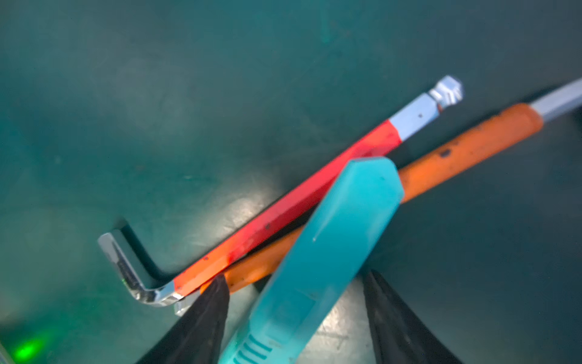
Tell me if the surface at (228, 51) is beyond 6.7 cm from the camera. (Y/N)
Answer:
Y.
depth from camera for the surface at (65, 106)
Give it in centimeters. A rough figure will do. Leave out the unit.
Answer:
12
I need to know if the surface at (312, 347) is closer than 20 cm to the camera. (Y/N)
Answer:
Y.
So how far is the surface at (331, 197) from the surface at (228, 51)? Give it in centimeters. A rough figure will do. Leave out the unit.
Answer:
8
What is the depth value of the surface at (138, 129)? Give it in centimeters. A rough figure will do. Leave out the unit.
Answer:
11
